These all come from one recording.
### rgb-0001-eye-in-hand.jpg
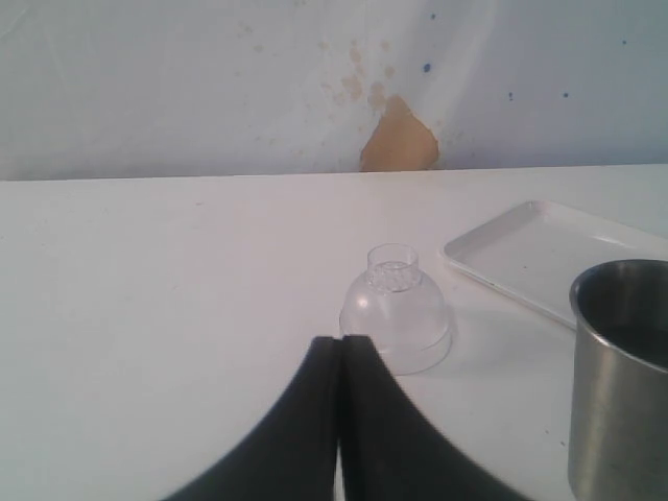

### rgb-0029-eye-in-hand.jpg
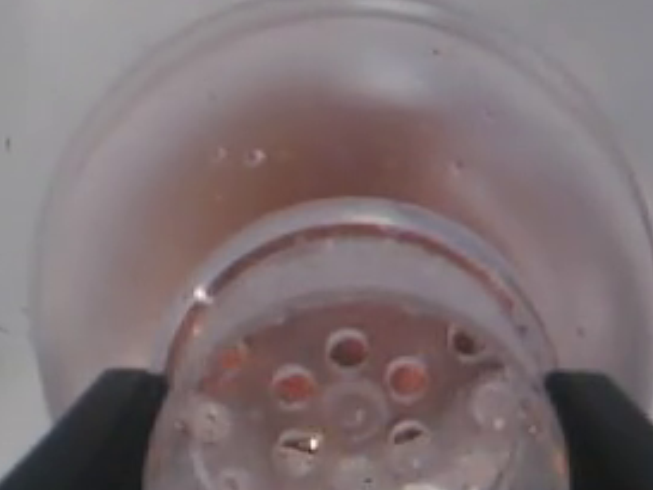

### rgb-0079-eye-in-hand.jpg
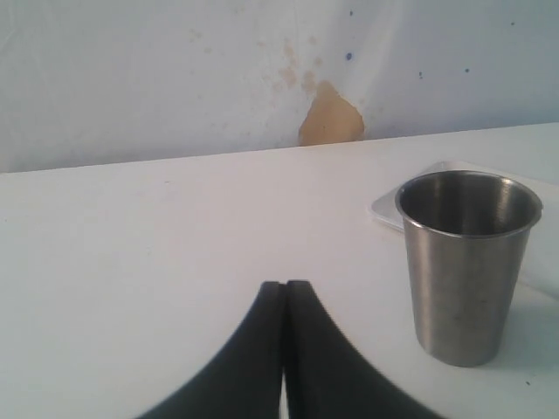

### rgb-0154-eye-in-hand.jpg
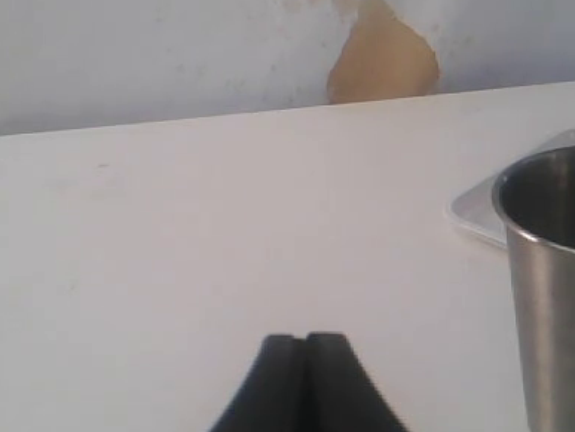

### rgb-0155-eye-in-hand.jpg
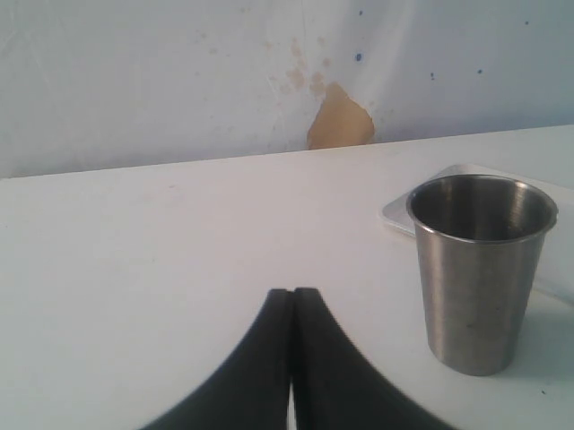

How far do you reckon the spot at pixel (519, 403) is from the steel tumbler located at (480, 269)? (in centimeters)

Approximately 10.6 cm.

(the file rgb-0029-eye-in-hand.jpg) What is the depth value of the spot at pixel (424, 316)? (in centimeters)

Close to 10.4 cm.

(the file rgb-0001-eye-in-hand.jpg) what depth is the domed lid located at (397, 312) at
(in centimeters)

Maybe 37.5 cm.

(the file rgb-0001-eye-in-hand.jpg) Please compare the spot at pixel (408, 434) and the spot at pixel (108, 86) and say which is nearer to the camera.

The spot at pixel (408, 434) is nearer.

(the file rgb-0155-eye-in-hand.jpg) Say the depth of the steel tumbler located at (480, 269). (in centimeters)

Its depth is about 26.6 cm.

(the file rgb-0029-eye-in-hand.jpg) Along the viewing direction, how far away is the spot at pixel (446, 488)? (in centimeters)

9.4 cm from the camera.

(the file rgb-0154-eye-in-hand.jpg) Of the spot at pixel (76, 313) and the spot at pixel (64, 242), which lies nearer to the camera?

The spot at pixel (76, 313), by the look of it.

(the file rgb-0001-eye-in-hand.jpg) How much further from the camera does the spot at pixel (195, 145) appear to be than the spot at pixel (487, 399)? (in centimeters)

by 42.0 cm

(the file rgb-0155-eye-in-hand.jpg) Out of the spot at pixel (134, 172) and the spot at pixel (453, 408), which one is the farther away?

the spot at pixel (134, 172)

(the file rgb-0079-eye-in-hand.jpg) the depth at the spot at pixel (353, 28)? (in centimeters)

Somewhere near 68.6 cm.

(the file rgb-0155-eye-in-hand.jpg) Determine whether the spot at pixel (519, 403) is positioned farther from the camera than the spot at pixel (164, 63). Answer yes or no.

no

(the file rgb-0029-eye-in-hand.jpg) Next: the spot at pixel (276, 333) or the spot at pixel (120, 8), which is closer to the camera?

It looks like the spot at pixel (276, 333) is nearer.

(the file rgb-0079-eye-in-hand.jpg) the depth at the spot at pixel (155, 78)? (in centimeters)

About 74.8 cm.

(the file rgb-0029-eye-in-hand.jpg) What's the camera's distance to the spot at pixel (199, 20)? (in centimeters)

Approximately 33.5 cm.

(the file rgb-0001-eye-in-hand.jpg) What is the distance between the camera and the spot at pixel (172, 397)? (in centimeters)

It's about 37.9 cm away.

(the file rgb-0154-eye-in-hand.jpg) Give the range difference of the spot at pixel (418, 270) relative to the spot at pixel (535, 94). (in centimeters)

-22.0 cm, approximately.

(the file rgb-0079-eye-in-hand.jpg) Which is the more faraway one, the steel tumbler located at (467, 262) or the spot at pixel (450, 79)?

That's the spot at pixel (450, 79).

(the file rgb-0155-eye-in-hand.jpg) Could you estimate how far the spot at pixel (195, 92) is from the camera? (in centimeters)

Its depth is about 75.4 cm.

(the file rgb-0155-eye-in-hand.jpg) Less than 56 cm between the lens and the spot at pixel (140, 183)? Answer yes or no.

no

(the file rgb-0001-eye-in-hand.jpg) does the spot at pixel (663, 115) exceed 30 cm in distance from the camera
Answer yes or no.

yes

